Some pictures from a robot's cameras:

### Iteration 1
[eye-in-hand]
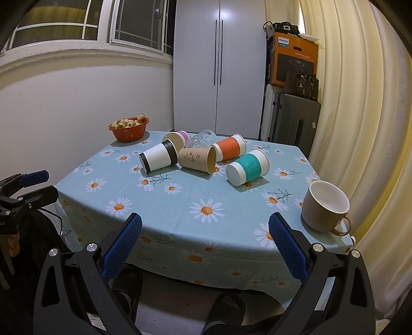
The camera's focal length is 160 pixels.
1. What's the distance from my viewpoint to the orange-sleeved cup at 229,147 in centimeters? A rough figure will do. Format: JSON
{"answer_cm": 45}
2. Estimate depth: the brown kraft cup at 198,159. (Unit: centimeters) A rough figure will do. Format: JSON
{"answer_cm": 39}

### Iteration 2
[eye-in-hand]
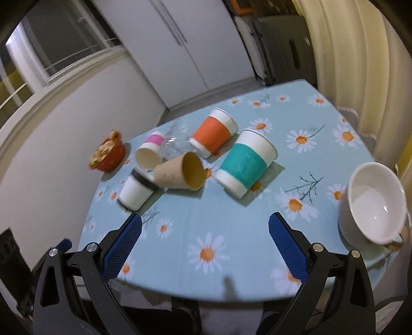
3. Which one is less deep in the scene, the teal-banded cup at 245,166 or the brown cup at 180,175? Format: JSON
{"answer": "teal-banded cup"}

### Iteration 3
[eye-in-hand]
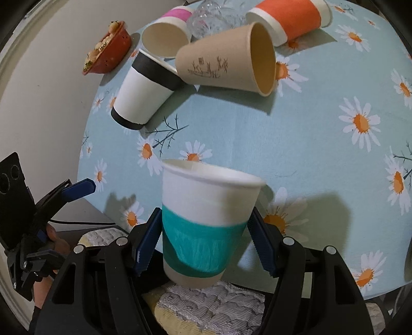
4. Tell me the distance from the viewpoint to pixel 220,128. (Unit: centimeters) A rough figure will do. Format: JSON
{"answer_cm": 15}

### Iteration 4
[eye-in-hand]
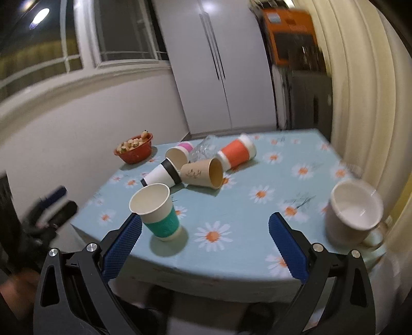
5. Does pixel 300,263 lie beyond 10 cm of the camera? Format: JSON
{"answer": false}
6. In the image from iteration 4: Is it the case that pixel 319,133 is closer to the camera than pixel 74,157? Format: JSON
{"answer": false}
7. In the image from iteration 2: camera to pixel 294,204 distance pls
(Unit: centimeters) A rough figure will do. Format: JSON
{"answer_cm": 20}

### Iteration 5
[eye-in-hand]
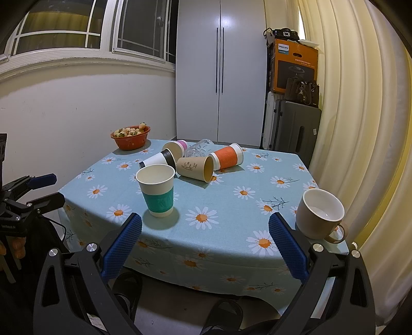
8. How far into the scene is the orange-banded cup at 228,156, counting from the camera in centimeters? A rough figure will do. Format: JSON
{"answer_cm": 46}
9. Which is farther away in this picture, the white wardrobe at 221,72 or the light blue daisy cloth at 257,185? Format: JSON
{"answer": "white wardrobe"}
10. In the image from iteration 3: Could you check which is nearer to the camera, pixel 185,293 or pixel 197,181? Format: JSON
{"answer": "pixel 197,181"}
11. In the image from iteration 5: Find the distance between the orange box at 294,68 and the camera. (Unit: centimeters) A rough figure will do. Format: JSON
{"answer_cm": 101}
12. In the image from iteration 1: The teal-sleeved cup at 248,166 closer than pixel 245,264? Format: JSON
{"answer": false}
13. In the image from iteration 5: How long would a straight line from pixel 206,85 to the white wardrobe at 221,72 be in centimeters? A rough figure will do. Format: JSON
{"answer_cm": 23}
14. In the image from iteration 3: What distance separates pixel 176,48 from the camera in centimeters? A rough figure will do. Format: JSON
{"answer_cm": 18}
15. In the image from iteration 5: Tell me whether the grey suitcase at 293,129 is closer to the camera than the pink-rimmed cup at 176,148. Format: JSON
{"answer": false}
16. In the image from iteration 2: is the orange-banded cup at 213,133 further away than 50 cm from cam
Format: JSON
{"answer": false}
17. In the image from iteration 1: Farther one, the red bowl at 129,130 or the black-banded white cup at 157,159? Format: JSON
{"answer": "red bowl"}
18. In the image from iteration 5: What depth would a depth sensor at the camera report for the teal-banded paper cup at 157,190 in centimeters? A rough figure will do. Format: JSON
{"answer_cm": 27}
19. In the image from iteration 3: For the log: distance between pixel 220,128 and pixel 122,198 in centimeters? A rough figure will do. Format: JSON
{"answer_cm": 18}
